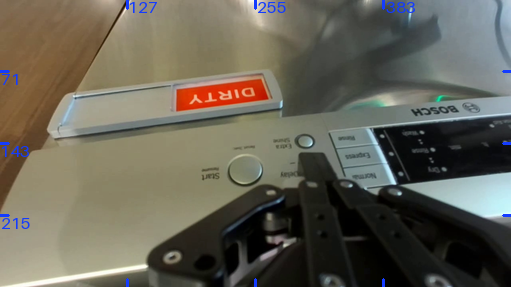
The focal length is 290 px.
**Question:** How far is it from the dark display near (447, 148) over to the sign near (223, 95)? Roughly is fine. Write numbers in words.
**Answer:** One hundred sixty-six millimetres.

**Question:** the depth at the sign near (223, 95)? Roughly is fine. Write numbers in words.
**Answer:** Two hundred forty-three millimetres.

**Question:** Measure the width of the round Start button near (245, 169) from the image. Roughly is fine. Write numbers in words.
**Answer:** Twenty-one millimetres.

